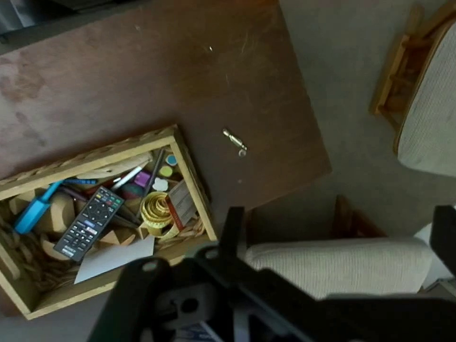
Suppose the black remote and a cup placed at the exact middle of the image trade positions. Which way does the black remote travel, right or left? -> Right
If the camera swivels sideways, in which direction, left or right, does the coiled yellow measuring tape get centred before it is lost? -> Left
